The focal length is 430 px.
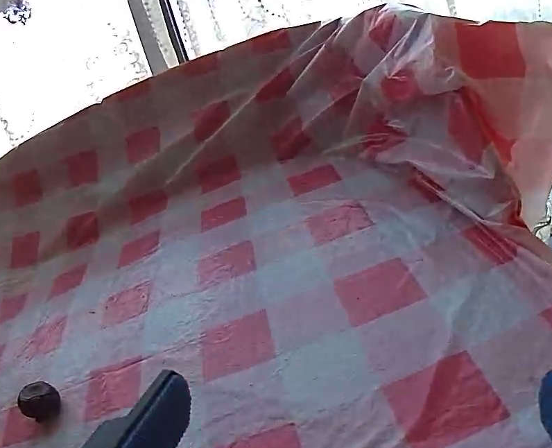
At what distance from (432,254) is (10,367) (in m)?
0.452

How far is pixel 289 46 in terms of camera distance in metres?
0.613

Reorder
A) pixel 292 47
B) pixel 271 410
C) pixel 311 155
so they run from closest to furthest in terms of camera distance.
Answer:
pixel 271 410
pixel 311 155
pixel 292 47

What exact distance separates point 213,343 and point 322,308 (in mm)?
89

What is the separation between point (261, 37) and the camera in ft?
2.038

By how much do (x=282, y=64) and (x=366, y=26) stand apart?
0.192 m

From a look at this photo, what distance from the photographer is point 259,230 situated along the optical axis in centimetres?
43.9

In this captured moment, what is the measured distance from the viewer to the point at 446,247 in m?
0.317

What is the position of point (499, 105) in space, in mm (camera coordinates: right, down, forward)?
(177, -101, 304)

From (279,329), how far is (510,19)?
30.63 inches

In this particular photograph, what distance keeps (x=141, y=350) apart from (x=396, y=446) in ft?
0.751

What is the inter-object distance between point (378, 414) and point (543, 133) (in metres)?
0.275

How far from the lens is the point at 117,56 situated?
0.749 metres

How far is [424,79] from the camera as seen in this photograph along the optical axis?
0.331 metres

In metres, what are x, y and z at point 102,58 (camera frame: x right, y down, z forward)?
(-0.348, -0.317, 0.741)

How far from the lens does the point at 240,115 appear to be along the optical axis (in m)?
0.594

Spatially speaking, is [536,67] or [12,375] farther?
[12,375]

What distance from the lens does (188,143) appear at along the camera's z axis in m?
0.617

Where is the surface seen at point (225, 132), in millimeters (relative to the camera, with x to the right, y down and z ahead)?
(-74, -130, 599)

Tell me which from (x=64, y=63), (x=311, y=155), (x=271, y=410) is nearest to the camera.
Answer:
(x=271, y=410)

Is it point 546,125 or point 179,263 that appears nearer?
point 546,125

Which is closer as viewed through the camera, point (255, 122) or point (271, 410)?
point (271, 410)

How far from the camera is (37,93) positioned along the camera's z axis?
0.689 metres
